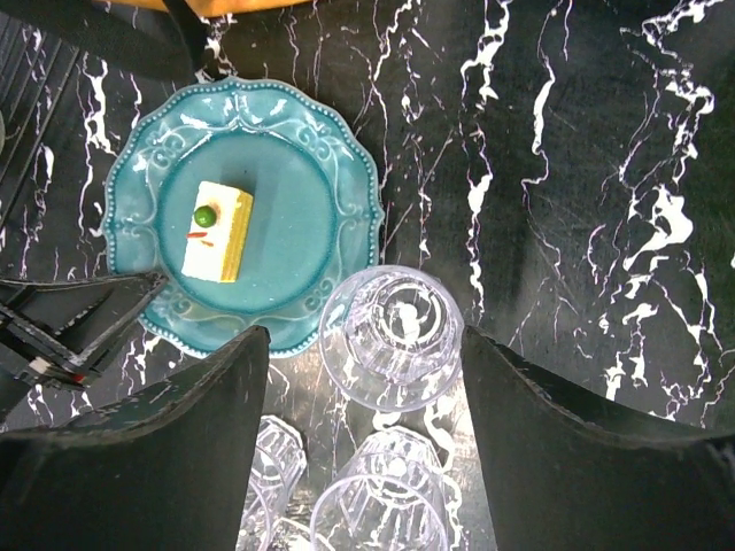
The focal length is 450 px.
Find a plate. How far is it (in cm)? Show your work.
Pixel: (299, 230)
Opposite edges: (103, 218), (383, 218)
Size in pixels = 383 - 103 = 280 px
Real size ≈ 20.4 cm
Distance from the camera = focal length * real size / size in pixels = 450 * 20.4 / 280 = 32.8 cm
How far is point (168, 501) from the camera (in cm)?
7.4
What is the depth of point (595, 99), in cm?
29.6
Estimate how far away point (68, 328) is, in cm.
29.5
